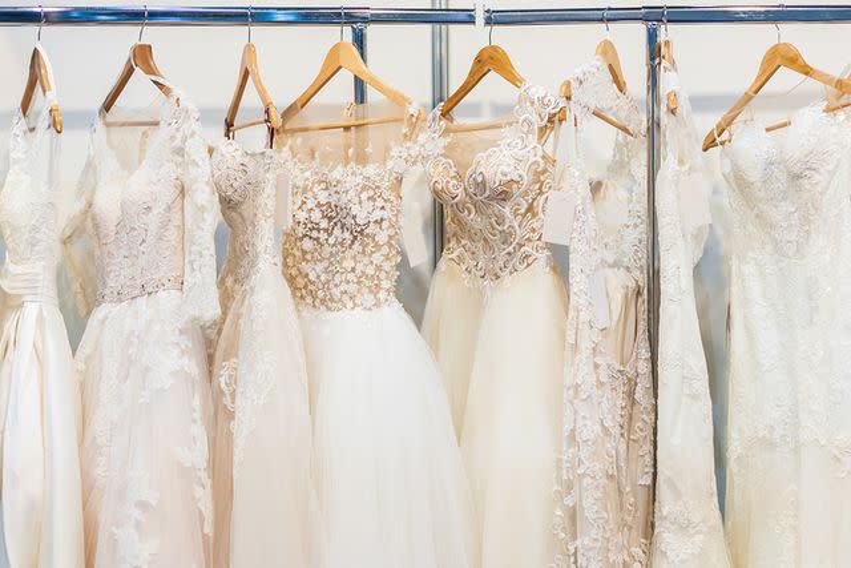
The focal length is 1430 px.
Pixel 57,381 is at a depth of 3.5 meters.
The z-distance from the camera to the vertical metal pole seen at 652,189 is 3.9 meters.
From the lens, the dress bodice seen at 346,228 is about 3.7 meters away.
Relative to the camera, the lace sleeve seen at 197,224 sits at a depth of 3.5 meters.
